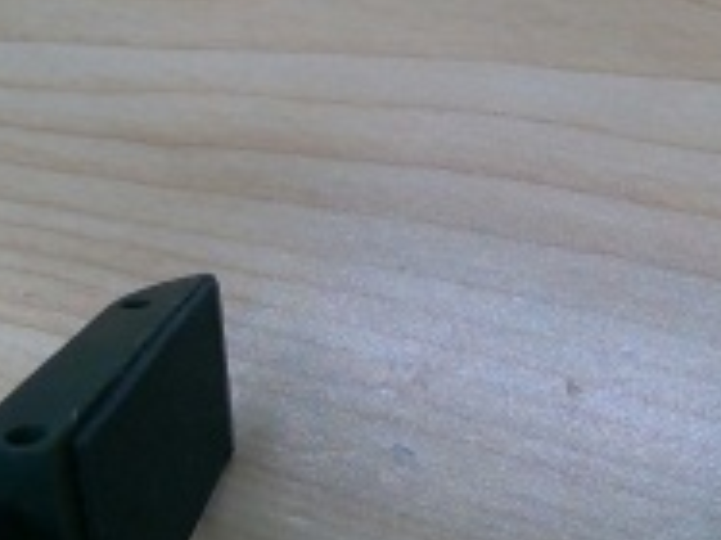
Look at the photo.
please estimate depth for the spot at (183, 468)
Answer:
Roughly 81 mm
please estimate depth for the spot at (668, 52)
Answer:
Roughly 128 mm
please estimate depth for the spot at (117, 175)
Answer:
Roughly 127 mm
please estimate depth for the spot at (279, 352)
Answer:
Roughly 109 mm
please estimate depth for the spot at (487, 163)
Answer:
Roughly 121 mm
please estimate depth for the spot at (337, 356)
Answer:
Roughly 108 mm
